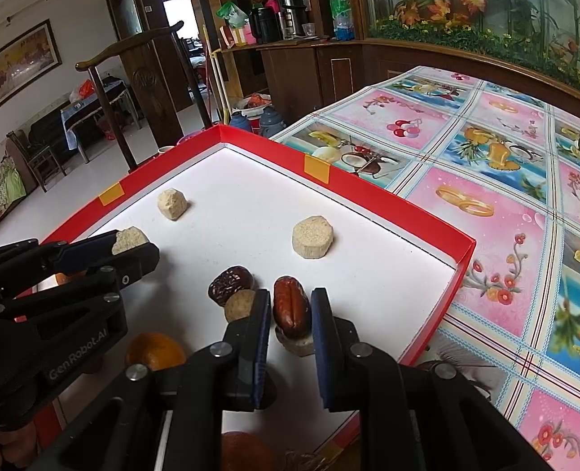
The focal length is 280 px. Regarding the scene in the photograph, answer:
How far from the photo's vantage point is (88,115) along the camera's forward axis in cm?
249.3

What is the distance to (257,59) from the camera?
5.860ft

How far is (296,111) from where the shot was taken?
154.4 centimetres

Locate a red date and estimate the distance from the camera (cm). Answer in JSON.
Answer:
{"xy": [289, 306], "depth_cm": 11.5}

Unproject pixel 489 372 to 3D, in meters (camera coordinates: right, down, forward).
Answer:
(0.107, 0.074, 0.106)

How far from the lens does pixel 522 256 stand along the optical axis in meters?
0.148

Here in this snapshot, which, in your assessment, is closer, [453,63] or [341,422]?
[341,422]

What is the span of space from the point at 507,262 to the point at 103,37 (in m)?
5.453

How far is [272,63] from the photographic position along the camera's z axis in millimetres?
1402

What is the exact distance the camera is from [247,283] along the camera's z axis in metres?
0.149

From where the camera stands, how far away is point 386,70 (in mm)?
1130

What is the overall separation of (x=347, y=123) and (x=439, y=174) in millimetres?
132

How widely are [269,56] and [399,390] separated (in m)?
1.711

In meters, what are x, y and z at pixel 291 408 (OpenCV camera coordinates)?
(0.001, 0.082, 0.113)

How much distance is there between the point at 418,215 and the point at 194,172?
210mm

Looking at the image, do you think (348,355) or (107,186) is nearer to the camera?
(348,355)

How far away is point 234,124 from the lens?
1.579 metres

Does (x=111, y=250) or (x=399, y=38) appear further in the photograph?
(x=399, y=38)
